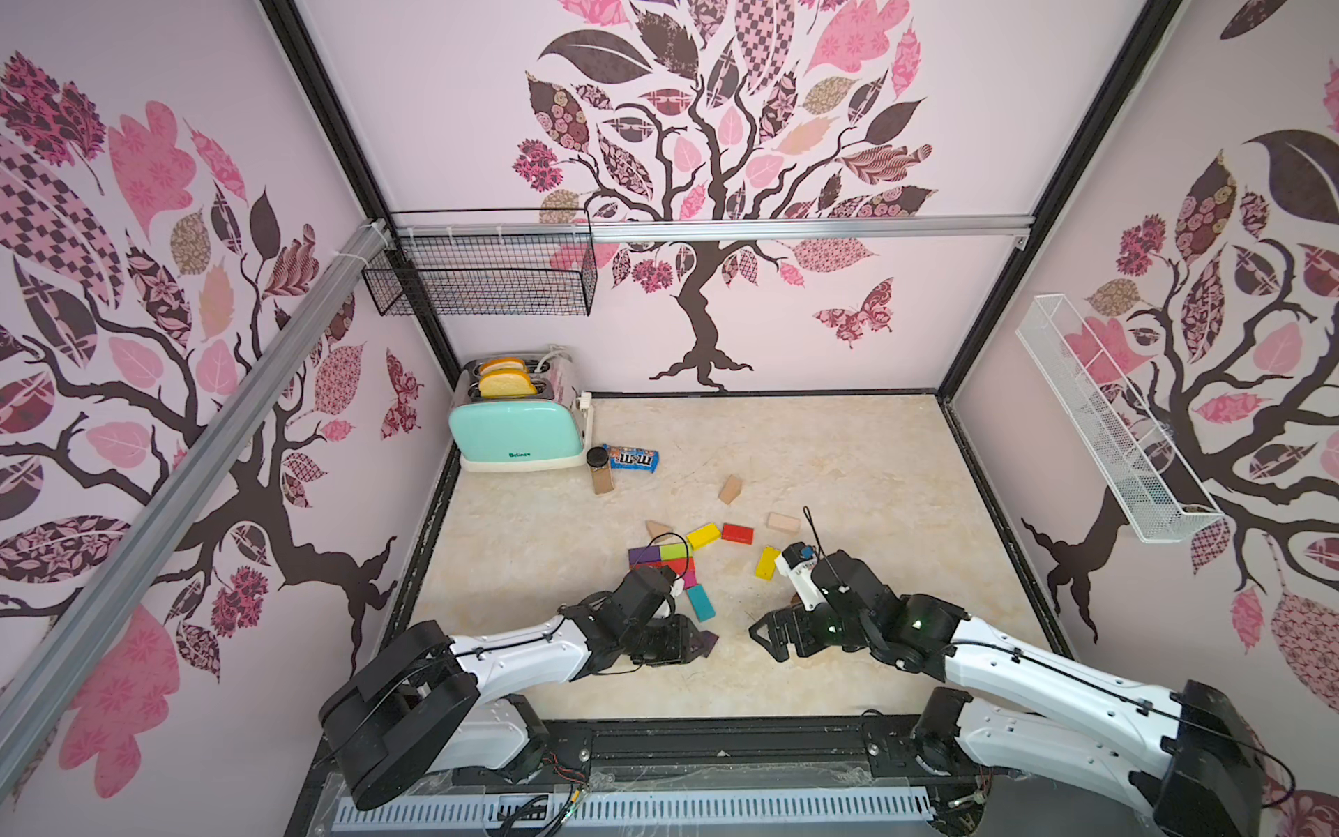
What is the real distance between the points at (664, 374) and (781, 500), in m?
0.424
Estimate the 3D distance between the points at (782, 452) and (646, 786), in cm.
67.3
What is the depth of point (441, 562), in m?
0.966
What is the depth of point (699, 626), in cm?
88.1
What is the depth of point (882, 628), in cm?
59.8
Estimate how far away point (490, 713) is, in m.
0.594
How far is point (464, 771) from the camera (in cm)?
73.6
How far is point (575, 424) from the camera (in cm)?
101.7
